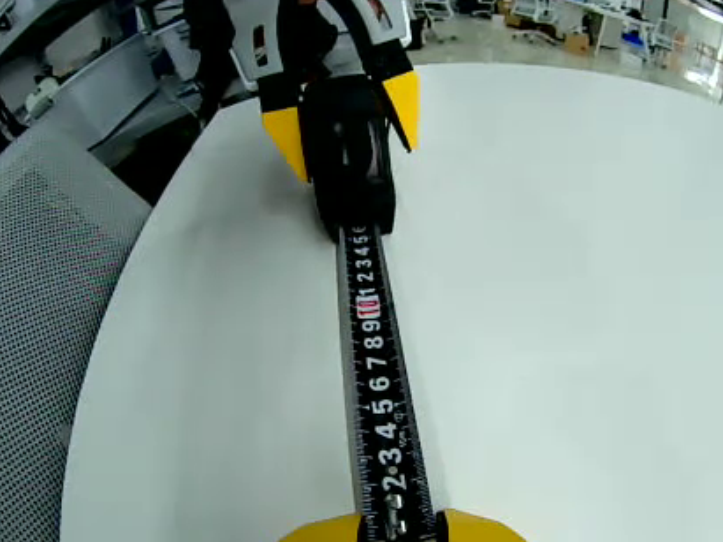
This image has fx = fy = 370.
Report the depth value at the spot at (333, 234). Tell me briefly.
Roughly 8.7 in from the viewpoint.

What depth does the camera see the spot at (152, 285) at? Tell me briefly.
That's 9.0 in.

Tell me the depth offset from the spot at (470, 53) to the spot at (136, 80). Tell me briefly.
Estimated -72.1 in.

